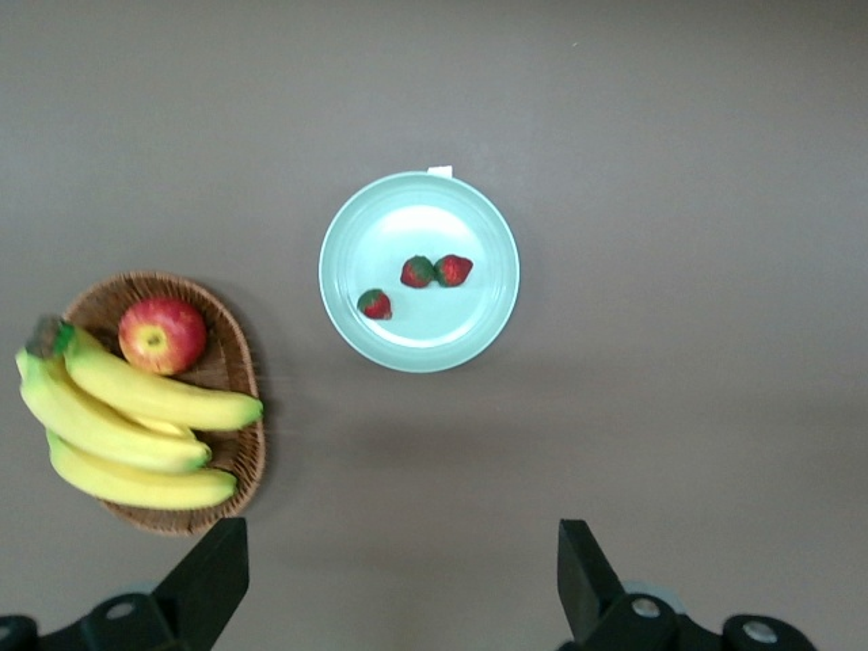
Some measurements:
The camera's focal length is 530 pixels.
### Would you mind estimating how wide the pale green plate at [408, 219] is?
Around 19.9 cm across.

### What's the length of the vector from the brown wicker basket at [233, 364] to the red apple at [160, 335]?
About 7.9 cm.

